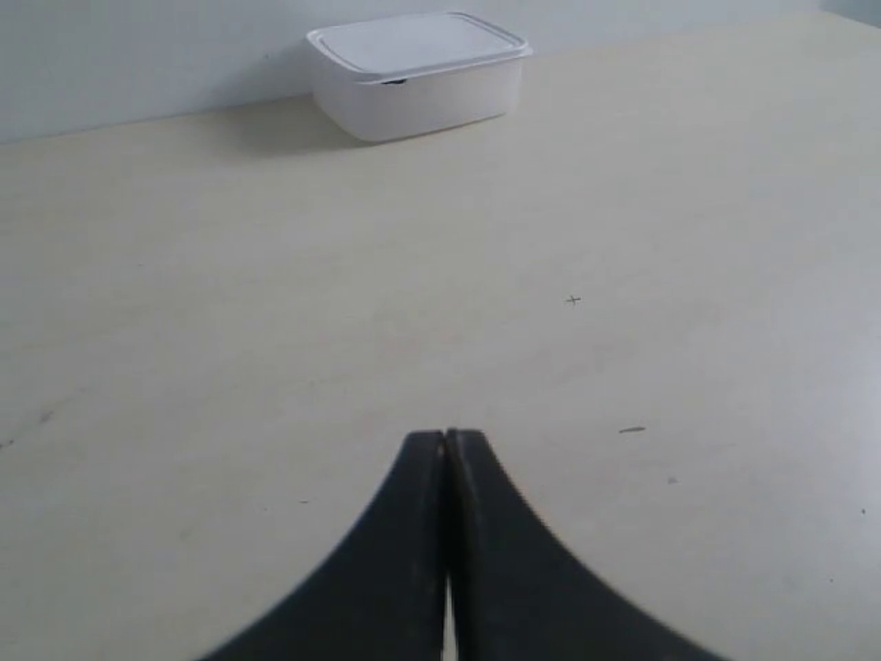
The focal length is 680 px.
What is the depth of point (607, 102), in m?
0.676
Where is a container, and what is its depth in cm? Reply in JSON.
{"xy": [415, 73], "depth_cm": 56.3}
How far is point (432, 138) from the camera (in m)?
0.604
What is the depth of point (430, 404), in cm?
35.3
